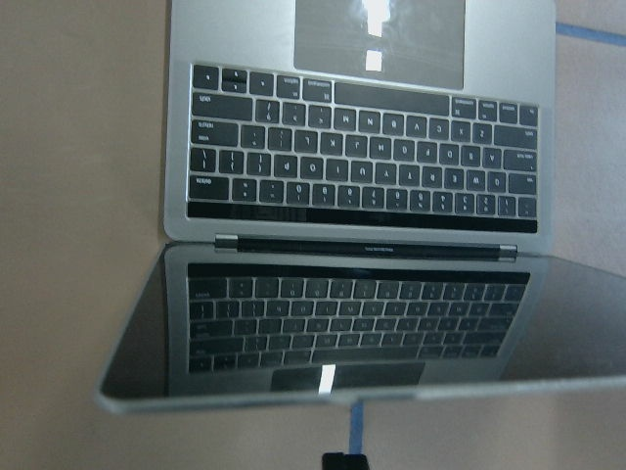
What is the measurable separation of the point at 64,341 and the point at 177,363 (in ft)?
0.679

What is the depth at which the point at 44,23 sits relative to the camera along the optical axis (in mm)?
296

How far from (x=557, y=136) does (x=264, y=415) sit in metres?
0.330

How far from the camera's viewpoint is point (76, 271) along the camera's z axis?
0.299 m

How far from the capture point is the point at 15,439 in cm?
28.9

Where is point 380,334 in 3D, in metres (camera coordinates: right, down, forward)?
(0.025, 0.036, 0.171)

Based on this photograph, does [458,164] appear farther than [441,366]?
Yes

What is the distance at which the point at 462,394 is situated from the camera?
4.98 inches

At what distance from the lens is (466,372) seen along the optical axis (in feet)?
0.465

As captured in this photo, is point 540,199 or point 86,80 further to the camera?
point 540,199

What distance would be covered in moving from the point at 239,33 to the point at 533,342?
269 mm

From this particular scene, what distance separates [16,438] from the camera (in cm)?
28.9

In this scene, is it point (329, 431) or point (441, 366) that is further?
point (329, 431)

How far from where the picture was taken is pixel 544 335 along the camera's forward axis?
0.596 ft

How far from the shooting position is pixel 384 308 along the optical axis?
0.204 meters

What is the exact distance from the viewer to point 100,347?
0.302m

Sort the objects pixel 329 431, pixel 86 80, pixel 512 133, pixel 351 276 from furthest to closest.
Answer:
pixel 512 133 → pixel 329 431 → pixel 86 80 → pixel 351 276

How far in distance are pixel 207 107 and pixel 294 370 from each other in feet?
0.747

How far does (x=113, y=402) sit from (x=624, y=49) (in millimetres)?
490

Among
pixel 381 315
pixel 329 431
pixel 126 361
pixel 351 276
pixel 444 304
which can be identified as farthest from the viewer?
pixel 329 431

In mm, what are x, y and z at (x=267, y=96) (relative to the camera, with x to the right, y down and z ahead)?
(-33, -100, 322)

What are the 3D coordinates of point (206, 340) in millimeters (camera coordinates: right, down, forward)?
(-36, 35, 153)

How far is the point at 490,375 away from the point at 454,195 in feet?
0.768
